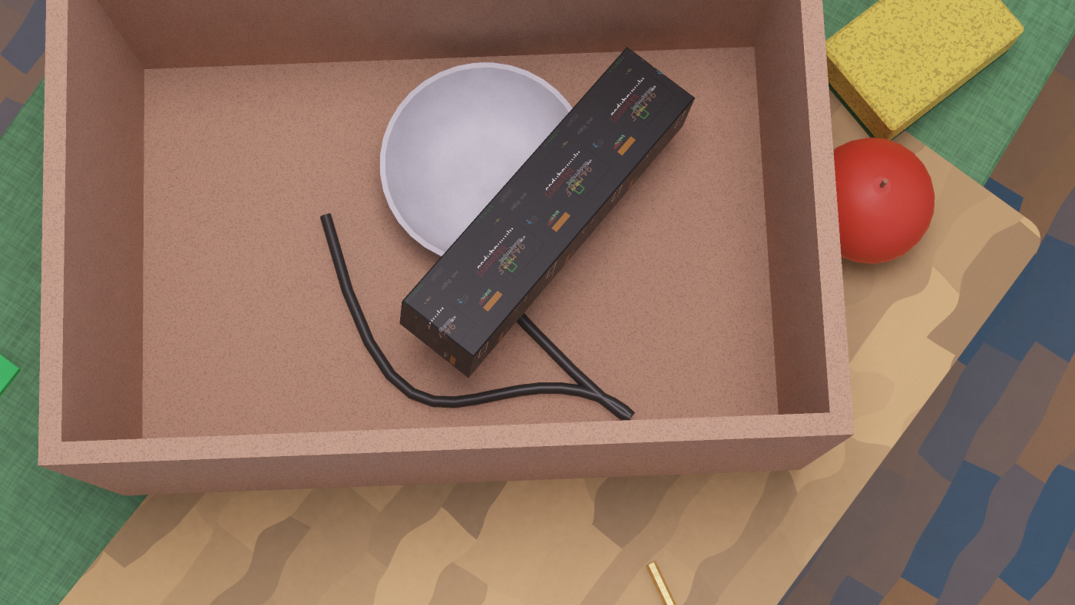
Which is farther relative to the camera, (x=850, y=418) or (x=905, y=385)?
(x=905, y=385)

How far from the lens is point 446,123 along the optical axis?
1000mm

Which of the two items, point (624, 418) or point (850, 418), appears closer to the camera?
point (850, 418)

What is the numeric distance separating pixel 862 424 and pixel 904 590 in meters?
0.768

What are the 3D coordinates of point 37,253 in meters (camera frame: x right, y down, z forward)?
(-0.289, -0.028, 0.999)

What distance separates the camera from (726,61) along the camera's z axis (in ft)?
3.331

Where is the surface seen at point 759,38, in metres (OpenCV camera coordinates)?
(0.128, -0.152, 0.993)

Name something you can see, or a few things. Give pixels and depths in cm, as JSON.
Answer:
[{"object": "box", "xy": [545, 212], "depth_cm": 91.4}]

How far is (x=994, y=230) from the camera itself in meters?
0.999

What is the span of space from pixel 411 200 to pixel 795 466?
262 mm

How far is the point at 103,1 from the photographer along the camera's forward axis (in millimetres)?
907

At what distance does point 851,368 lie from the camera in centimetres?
98.3

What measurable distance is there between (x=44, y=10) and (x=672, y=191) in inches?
40.69

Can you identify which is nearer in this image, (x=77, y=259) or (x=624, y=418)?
(x=77, y=259)

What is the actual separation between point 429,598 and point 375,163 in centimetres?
25.2

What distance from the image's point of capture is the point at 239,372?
3.215 feet

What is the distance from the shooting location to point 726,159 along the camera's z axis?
1004 mm

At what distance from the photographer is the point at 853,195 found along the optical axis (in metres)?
0.938
